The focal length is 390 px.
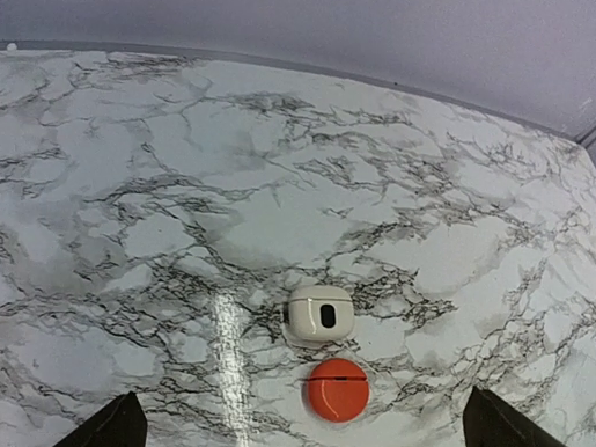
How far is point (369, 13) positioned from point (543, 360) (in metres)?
0.47

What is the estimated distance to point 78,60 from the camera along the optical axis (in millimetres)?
375

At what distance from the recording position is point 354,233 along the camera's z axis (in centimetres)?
37.4

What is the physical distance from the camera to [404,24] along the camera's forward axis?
1.537 ft

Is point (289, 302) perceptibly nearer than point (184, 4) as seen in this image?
Yes

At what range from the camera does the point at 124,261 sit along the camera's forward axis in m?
0.29

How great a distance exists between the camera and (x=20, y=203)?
10.99 inches

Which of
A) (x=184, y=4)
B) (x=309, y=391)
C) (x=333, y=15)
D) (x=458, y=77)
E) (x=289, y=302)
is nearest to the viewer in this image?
(x=309, y=391)

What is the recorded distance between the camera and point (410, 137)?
1.575 ft

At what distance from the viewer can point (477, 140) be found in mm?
534

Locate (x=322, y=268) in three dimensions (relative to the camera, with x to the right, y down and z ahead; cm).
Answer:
(2.1, 3.9, 34.3)

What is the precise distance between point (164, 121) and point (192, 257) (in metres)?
0.15

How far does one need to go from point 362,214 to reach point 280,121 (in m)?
0.14

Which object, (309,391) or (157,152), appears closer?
(309,391)

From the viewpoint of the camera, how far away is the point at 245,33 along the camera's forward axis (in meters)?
0.45

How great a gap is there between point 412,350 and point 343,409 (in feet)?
0.32

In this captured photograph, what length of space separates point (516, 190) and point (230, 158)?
16.01 inches

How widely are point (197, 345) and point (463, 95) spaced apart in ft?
1.86

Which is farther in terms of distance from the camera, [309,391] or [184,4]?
[184,4]

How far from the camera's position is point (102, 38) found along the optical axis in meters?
0.41

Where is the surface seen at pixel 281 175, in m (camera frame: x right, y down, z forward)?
(-0.016, -0.047, 0.382)

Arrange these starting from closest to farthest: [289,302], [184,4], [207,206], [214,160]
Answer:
[289,302], [207,206], [214,160], [184,4]

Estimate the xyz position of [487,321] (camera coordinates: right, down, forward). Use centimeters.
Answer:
(20.0, 10.4, 37.1)
